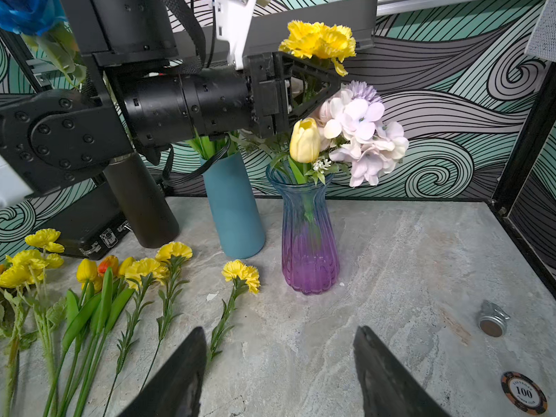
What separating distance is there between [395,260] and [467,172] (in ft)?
1.005

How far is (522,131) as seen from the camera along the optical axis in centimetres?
50.1

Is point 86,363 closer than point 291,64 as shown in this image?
No

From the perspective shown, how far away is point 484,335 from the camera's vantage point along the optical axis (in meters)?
0.350

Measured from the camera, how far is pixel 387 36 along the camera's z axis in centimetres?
46.2

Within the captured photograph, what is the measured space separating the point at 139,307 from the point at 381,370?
46.6 cm

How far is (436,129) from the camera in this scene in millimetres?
536

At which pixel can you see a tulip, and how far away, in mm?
(303, 139), 242 mm

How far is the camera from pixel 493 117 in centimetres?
50.1

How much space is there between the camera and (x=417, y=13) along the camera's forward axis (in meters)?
0.432

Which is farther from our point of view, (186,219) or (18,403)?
(186,219)

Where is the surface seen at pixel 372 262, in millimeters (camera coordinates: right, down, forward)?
(188, 100, 474)

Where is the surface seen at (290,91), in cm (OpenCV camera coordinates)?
(1.2, -10.4, 22.3)

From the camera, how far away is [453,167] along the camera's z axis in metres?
0.577

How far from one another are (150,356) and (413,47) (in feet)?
2.323

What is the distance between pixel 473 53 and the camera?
0.446 metres

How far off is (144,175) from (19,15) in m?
0.317

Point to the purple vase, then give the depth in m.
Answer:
(308, 259), 0.380 m

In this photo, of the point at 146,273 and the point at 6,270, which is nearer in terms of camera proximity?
the point at 146,273

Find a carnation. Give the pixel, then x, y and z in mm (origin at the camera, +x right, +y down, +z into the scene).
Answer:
(316, 38), at (37, -151, 223)
